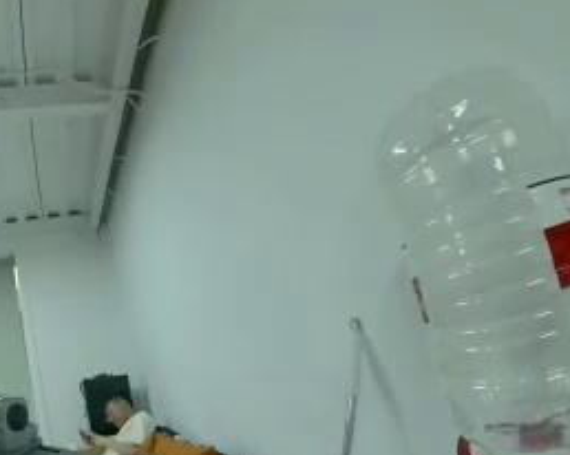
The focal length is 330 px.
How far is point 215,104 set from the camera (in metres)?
1.298

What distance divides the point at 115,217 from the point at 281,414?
2535 mm

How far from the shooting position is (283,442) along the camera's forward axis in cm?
101.7

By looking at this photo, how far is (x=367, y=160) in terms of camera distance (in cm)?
79.4

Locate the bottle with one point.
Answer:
[509, 290]

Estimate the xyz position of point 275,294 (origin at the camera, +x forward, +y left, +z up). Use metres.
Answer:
(1.069, 0.025, -0.209)

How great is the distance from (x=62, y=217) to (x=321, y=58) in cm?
342.3

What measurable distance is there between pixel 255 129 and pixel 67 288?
2883 millimetres

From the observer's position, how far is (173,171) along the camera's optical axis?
5.509 ft

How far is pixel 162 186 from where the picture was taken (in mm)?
1817

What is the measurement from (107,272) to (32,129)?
5.802 feet

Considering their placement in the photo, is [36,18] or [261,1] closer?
[261,1]

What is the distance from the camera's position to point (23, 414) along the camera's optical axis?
0.134 meters

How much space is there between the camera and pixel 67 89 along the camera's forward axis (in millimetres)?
1773

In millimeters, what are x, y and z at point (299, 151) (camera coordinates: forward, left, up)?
(964, -43, 205)

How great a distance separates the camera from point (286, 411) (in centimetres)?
101.4

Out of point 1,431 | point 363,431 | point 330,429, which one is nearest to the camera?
point 1,431

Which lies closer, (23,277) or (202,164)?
(202,164)
